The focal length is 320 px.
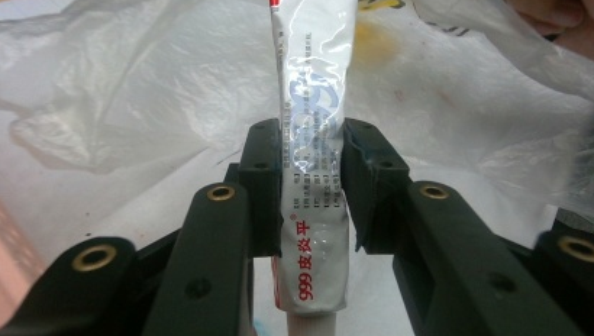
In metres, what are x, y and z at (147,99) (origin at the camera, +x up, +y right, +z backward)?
(0.054, -0.118, -0.246)

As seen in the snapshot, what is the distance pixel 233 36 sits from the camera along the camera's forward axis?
0.999 feet

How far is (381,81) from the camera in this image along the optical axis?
297 millimetres

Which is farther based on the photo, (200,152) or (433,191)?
(200,152)

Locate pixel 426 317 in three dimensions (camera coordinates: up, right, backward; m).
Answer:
(-0.031, 0.027, -0.065)

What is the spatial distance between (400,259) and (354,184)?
2.4 cm

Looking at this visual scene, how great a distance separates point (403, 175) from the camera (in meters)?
0.079

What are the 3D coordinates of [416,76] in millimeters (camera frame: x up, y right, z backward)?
(91, 118, -310)

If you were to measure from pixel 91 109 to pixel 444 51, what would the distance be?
1.121ft

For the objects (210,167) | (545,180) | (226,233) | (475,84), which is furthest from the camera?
(475,84)

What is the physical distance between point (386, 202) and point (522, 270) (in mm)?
32

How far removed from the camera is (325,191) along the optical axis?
0.094 metres

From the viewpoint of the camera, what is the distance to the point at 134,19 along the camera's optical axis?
0.299m

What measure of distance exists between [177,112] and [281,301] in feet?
0.636

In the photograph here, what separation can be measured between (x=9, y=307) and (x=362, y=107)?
262 mm

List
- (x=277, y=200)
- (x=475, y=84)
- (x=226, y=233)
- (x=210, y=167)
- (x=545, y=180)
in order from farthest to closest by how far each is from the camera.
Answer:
(x=475, y=84) > (x=545, y=180) > (x=210, y=167) > (x=277, y=200) > (x=226, y=233)

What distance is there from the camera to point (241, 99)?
10.23 inches

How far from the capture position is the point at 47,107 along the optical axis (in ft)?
0.752

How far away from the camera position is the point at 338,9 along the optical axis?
101 millimetres

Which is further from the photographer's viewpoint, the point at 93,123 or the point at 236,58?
the point at 236,58

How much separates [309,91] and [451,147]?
205 mm

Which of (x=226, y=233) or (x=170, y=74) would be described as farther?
(x=170, y=74)

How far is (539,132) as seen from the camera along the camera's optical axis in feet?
0.915
